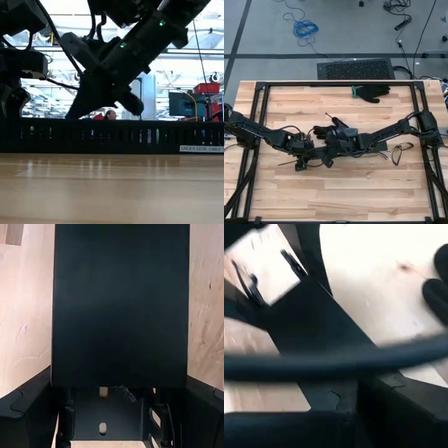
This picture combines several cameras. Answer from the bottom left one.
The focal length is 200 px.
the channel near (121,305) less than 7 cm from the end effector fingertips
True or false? True
